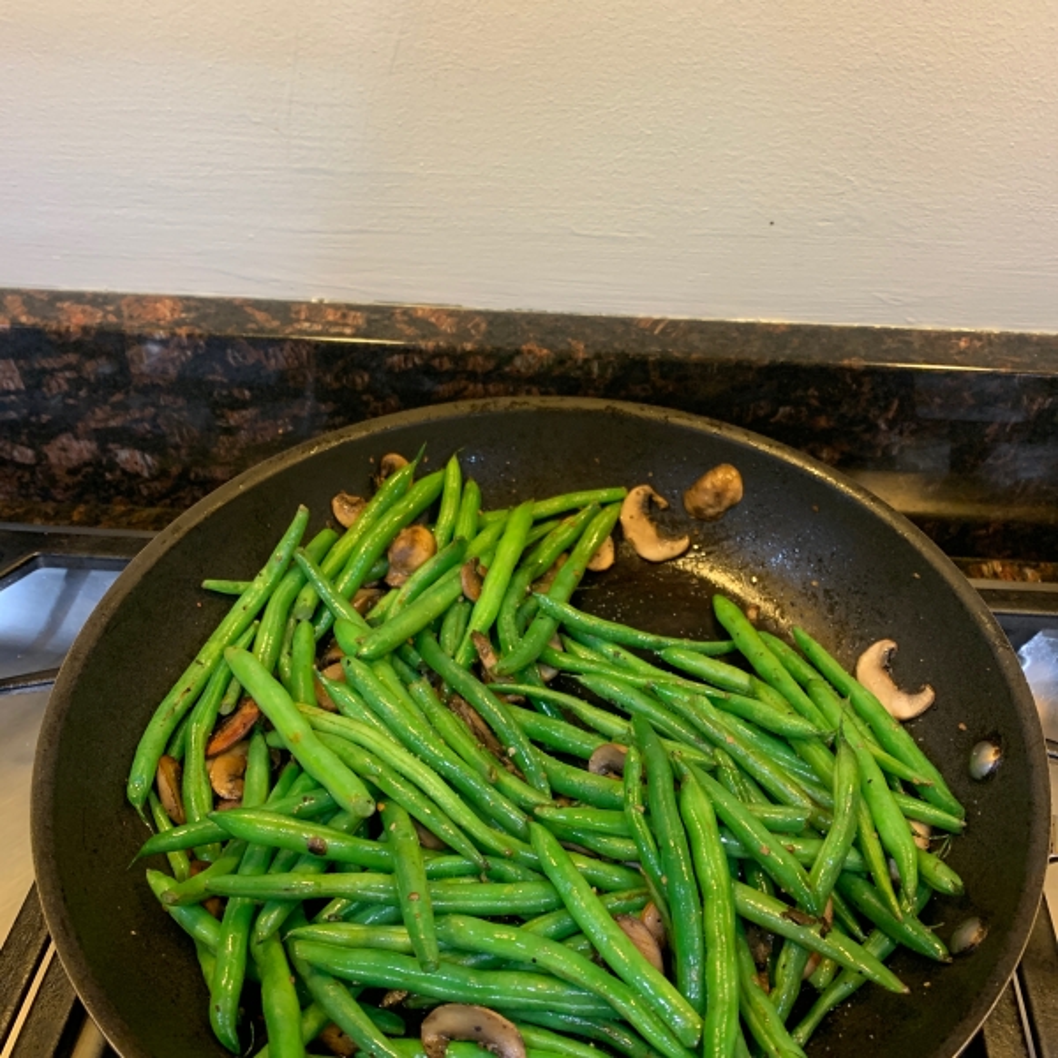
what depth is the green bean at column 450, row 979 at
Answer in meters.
0.353

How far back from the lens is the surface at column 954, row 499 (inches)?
19.9

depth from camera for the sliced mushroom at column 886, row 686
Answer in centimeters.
43.5

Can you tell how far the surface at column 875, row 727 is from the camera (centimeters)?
42.2

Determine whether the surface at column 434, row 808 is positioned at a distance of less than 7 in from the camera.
no

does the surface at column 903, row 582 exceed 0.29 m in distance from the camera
yes

